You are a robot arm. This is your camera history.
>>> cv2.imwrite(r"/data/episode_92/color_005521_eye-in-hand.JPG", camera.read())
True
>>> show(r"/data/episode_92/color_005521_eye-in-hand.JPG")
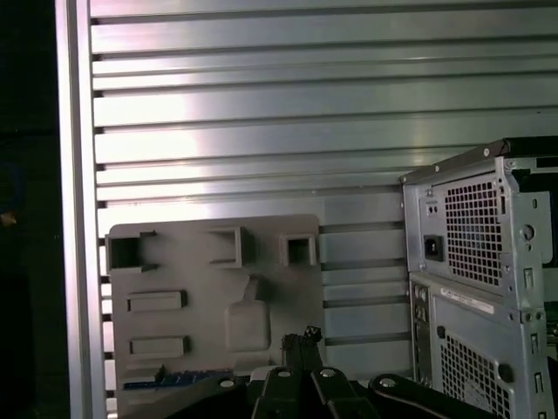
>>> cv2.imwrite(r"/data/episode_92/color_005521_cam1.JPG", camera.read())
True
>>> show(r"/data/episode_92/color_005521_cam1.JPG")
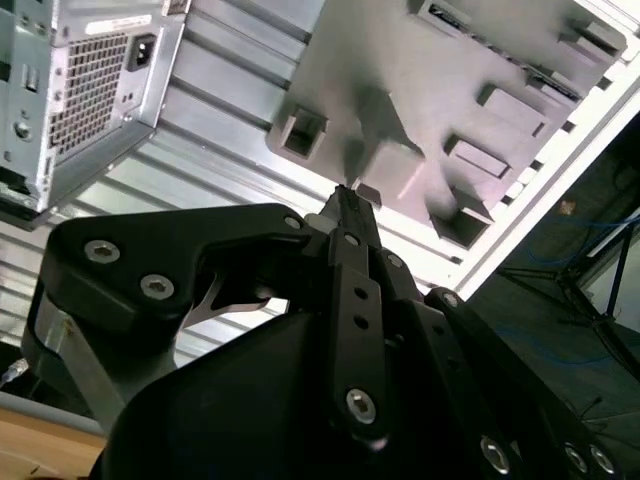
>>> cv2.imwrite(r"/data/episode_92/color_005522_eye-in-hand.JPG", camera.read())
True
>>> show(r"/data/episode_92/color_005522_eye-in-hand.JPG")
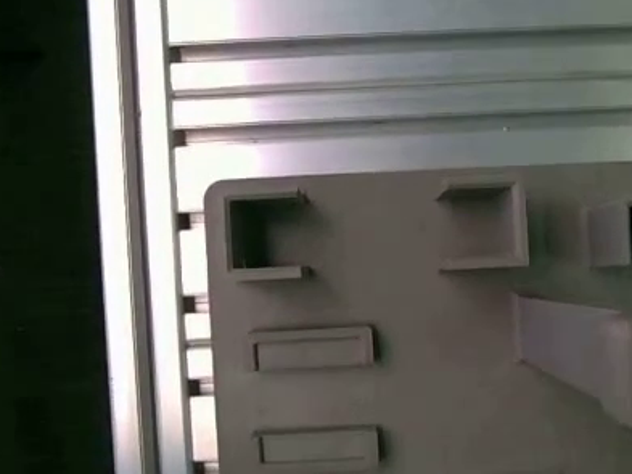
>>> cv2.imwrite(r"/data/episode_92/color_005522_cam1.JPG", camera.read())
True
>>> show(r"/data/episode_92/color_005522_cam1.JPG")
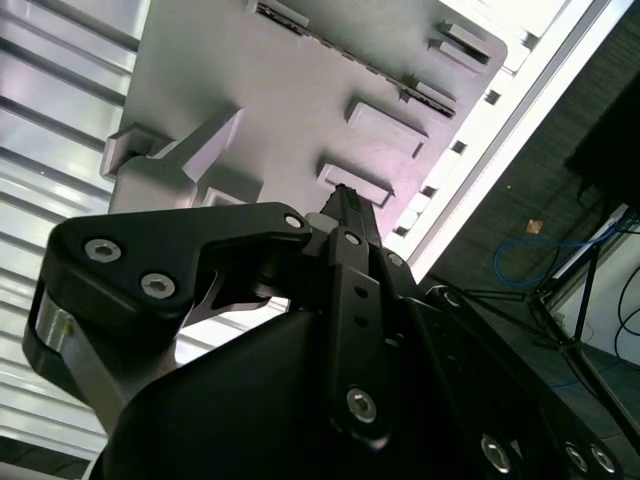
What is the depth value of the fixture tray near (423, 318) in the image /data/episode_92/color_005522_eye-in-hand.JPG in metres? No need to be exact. 0.29 m
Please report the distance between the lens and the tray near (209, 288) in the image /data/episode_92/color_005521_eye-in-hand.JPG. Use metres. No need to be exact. 0.36 m
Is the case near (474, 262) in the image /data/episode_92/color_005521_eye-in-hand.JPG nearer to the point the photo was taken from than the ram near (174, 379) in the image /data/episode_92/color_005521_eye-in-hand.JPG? Yep
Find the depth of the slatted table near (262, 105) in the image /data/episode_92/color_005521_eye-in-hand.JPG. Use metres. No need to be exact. 0.37 m
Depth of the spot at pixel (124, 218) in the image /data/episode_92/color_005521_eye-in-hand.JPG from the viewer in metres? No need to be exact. 0.36 m
